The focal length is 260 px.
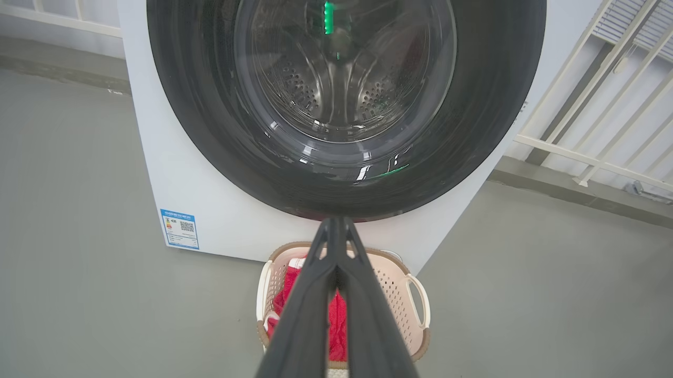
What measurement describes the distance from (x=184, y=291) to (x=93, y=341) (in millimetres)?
163

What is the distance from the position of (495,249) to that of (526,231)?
0.26m

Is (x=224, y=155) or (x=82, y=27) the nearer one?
(x=224, y=155)

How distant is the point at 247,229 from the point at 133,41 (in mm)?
376

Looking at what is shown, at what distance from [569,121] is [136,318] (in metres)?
2.02

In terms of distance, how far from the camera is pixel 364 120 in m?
0.44

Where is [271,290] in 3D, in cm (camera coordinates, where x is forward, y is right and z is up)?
(48.8, -12.6, -20.8)

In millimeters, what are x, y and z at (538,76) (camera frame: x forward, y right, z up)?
(365, 293, 154)

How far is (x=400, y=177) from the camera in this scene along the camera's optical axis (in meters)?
0.43

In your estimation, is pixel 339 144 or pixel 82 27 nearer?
pixel 339 144

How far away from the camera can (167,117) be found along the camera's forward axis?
411mm

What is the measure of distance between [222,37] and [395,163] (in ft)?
1.03

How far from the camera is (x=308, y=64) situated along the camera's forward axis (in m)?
0.39

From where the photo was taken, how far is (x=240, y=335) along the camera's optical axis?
0.50 metres

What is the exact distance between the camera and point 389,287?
21.85 inches

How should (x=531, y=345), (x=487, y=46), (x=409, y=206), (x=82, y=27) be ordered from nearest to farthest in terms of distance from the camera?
(x=487, y=46) → (x=409, y=206) → (x=531, y=345) → (x=82, y=27)

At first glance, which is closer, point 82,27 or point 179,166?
point 179,166

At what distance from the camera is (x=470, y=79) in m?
0.34

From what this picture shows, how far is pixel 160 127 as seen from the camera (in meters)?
0.42

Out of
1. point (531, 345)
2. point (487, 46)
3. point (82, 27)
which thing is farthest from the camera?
point (82, 27)

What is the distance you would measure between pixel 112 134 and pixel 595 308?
1.76 metres

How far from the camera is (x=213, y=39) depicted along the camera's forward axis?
34.0 centimetres

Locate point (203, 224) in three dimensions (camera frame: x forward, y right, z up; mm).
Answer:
(547, -286, -92)
